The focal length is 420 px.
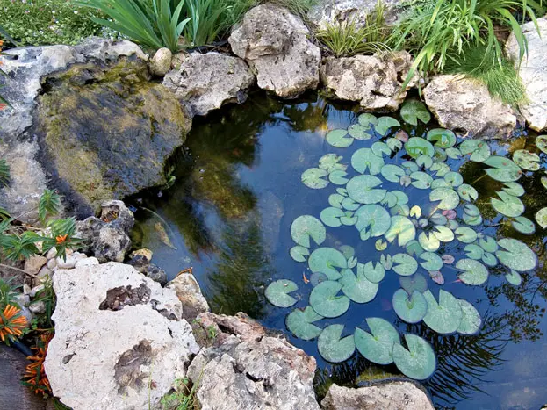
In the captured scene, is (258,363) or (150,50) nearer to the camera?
(258,363)

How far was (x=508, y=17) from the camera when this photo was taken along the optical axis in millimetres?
3564

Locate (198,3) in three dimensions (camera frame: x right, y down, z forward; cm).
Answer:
(-67, -182, 381)

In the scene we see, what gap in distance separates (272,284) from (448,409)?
1260mm

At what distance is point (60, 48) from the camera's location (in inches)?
131

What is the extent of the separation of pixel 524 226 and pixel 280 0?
3040 mm

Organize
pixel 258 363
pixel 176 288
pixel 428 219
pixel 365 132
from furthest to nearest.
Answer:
pixel 365 132
pixel 428 219
pixel 176 288
pixel 258 363

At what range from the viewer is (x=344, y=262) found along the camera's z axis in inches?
114

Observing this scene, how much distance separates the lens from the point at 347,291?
276 centimetres

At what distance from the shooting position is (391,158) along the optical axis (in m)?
3.60

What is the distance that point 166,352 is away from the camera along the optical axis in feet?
6.54

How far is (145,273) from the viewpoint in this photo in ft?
8.72

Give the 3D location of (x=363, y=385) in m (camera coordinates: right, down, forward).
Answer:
(0.52, 1.04, 2.41)

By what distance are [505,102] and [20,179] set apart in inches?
155

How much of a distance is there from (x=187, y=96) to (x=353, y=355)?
8.55ft

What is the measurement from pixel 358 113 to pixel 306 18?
1.17 metres

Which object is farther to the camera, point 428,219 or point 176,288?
point 428,219

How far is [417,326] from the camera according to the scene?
2629 mm

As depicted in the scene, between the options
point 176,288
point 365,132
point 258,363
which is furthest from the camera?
point 365,132

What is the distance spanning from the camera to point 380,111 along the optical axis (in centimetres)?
400

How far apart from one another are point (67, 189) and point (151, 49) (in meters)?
1.67

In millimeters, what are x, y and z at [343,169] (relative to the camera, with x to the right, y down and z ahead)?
(583, -290, 3479)
